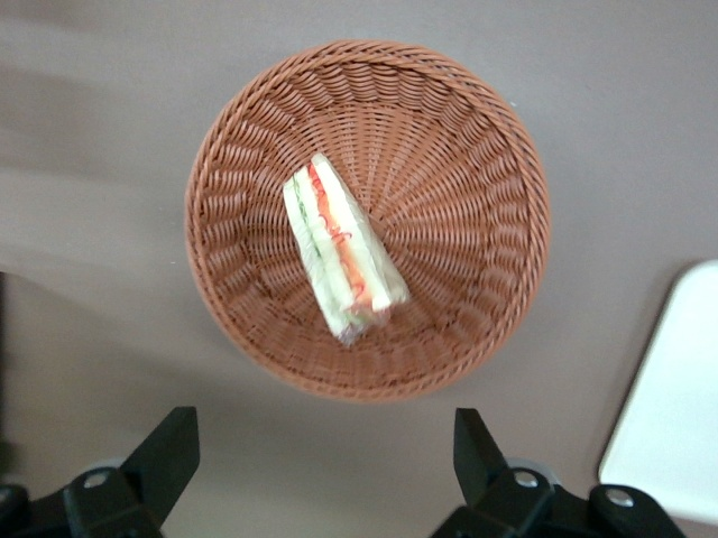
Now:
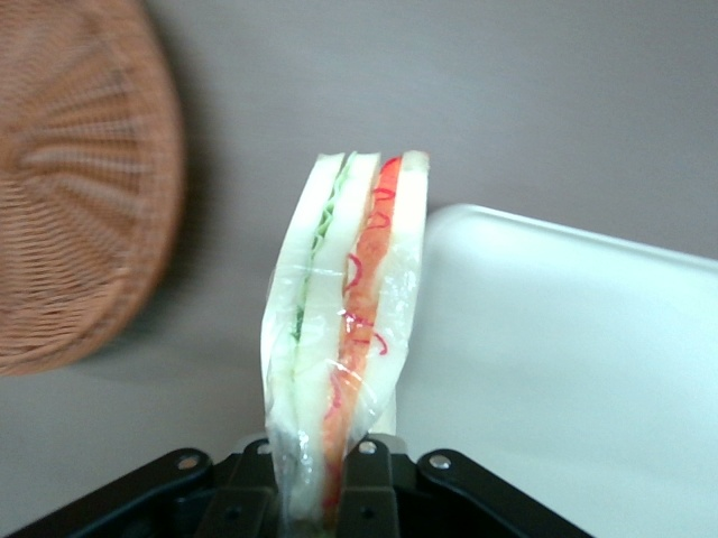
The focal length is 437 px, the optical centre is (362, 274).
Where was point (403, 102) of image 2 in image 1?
[675, 189]
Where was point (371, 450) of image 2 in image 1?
on the gripper
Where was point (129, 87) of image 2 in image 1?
[484, 184]
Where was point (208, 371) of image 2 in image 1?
[498, 383]
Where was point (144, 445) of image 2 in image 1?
[436, 441]
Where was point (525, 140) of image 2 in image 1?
out of view
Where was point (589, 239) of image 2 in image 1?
out of view
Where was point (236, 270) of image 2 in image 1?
[533, 309]
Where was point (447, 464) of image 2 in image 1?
on the gripper
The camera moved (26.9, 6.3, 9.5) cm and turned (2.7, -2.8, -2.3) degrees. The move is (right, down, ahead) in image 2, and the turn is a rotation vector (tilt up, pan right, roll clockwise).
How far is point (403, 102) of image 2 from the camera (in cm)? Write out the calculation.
In image 1: (675, 189)
Lens distortion: small
Without the rotation = (675, 189) rotated by (-2.7, 2.8, 2.3) degrees = (709, 221)
Shift in x = 709 − 403 = 306 px
Pixels from centre = 709 − 362 = 347 px
Depth = (focal length × move right − pixels from centre × move ahead) / shift = (437 × 26.9 − 347 × 9.5) / 306 = (11755.3 − 3296.5) / 306 = 8458.8 / 306 = 27.6 cm
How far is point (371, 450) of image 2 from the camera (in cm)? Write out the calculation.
In image 1: it moves with the camera, so can't triangulate
Depth ≈ 11.5 cm
